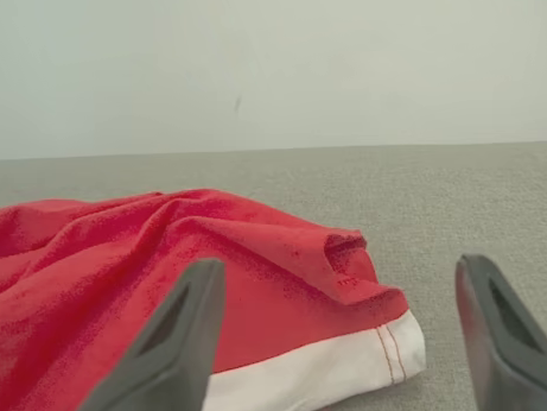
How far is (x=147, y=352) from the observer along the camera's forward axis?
0.293ft

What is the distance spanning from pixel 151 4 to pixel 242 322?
51.1cm

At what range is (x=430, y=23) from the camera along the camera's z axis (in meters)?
0.626

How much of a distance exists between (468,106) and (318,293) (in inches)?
19.18

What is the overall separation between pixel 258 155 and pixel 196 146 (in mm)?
229

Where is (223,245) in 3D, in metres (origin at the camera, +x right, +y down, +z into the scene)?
(-0.022, 0.018, 0.263)

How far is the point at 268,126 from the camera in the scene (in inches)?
27.48

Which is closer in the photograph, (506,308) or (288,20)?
(506,308)

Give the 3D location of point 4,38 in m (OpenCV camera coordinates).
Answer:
(-0.295, -0.183, 0.703)

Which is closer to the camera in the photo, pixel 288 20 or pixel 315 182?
pixel 315 182

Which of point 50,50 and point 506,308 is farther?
point 50,50

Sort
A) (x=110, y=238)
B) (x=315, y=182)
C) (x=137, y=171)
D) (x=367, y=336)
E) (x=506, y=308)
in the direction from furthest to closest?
(x=137, y=171) → (x=315, y=182) → (x=110, y=238) → (x=367, y=336) → (x=506, y=308)

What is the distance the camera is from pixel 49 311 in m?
0.235

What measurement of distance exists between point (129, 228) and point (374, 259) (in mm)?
132

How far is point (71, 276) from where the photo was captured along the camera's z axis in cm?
24.7

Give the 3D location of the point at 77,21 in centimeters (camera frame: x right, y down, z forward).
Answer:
(-21.0, -19.8, 68.4)

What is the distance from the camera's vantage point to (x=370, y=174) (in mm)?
443

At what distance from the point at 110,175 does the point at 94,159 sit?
0.051 metres

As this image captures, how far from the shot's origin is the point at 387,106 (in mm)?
668

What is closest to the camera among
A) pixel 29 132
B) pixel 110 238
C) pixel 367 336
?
pixel 367 336

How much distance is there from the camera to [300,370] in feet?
0.759

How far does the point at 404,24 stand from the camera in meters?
0.630

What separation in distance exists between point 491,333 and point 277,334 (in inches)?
6.30
